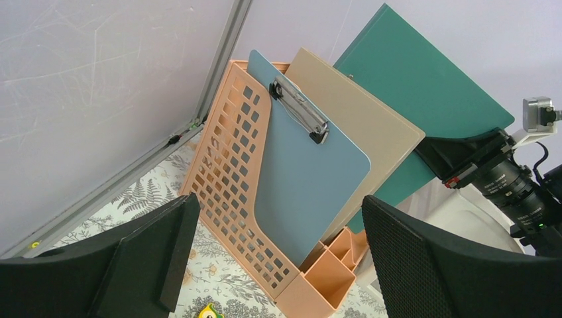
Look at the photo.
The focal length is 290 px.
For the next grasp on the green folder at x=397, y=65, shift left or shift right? right
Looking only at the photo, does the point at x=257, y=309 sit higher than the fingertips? no
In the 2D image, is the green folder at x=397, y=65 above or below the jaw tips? above
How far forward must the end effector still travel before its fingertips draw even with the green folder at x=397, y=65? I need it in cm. 30.3 cm
